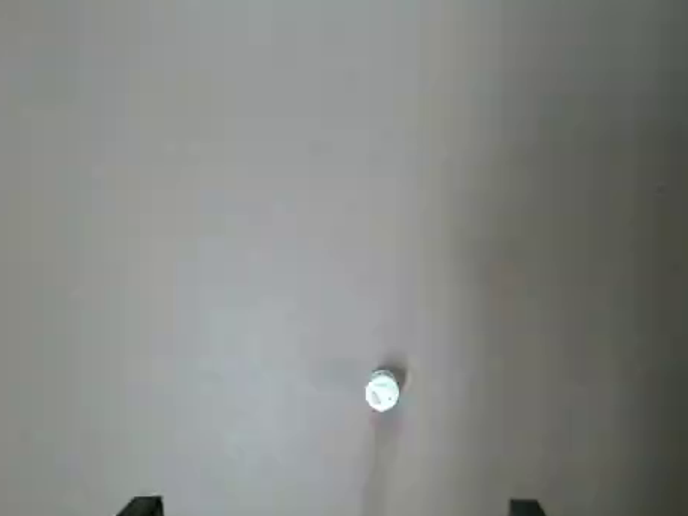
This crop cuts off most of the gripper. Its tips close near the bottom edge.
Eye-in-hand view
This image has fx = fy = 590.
[request] The box near (383, 393): how far in front of the fingers, along the direction the hand points? No need to be exact. Use a full sentence.
[reply] In the gripper's forward direction, the gap from the tips to the box near (383, 393) measures 42 centimeters.
[request] left or right to line up w/ the box near (383, 393)? Use a full sentence.
[reply] Measured against the claw, the box near (383, 393) lies right.
